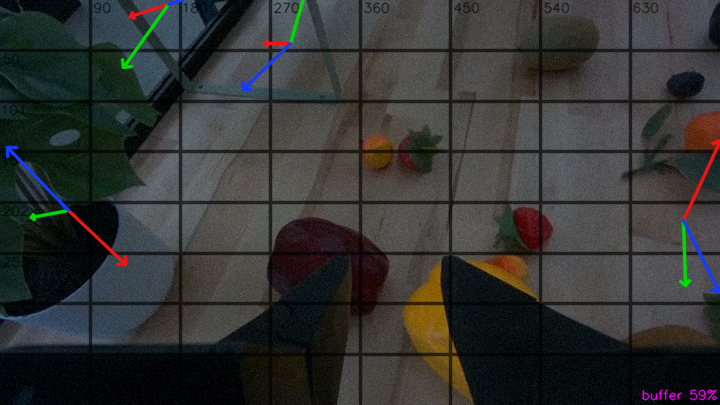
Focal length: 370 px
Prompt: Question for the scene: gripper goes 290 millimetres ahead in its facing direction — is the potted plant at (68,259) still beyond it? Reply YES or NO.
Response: NO

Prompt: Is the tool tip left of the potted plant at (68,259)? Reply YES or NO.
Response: NO

